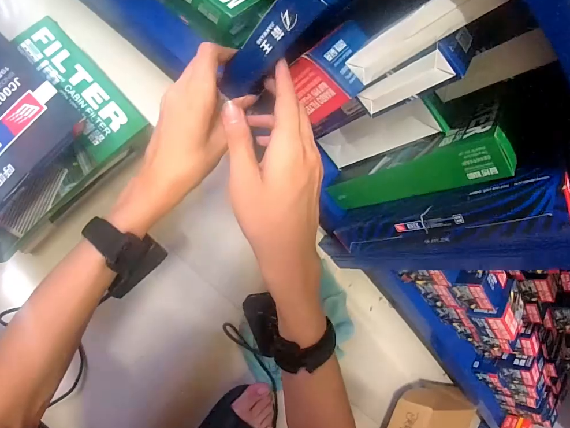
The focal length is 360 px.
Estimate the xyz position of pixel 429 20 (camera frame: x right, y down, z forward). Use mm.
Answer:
(122, -153, 237)

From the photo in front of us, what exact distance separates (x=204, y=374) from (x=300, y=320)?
0.32m

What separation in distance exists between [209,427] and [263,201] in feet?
1.44

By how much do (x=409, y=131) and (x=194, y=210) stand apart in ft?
1.11

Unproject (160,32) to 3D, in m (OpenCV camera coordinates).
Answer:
(-0.178, -0.283, 0.471)

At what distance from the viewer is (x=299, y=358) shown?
303 mm

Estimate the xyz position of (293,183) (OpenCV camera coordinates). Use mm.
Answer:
(7, -23, 267)

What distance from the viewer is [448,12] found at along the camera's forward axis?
8.76 inches

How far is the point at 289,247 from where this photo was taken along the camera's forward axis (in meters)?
0.27

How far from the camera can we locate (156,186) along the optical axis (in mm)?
286

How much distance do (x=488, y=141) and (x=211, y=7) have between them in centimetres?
34.2

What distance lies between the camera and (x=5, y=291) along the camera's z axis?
0.39 metres

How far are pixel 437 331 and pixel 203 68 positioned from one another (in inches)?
26.24

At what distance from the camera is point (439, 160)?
364 mm

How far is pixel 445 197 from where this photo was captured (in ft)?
1.19

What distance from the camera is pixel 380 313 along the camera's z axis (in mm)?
693

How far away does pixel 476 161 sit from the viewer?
1.038 ft
